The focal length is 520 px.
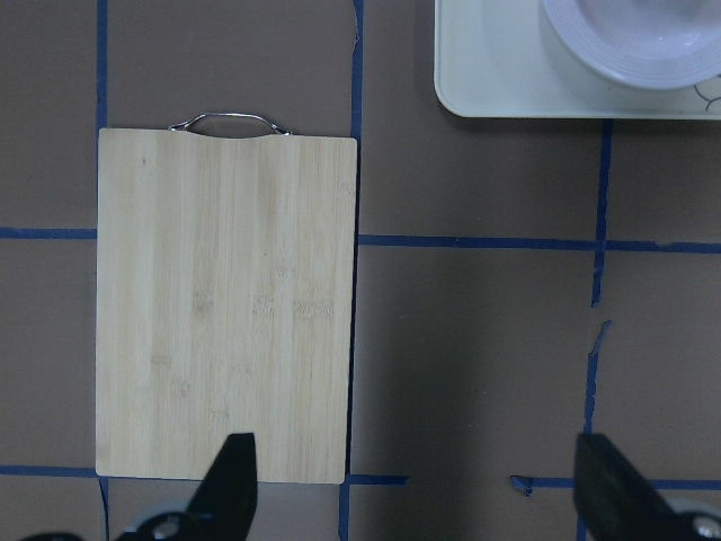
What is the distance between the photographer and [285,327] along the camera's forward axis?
0.500m

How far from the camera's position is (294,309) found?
0.499m

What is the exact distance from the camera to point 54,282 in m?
0.507

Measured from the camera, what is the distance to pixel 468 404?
516 millimetres

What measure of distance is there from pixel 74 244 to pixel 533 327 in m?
0.452

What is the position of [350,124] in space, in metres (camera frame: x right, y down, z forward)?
(-0.012, -0.141, 0.498)

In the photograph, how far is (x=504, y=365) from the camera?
51.2 cm

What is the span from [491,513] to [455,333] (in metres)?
0.187

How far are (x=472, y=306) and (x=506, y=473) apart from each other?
0.172m

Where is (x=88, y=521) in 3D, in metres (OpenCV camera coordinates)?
(-0.277, 0.250, 0.523)

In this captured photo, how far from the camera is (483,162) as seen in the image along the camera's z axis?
1.643ft

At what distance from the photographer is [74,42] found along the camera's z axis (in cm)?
49.2

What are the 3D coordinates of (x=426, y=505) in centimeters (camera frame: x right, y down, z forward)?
(6.3, 23.3, 52.4)

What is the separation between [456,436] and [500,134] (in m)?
0.298

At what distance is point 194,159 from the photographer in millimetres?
491

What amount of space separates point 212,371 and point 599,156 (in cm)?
42.5

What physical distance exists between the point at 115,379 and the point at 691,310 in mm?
563

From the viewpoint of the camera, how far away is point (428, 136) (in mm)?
499
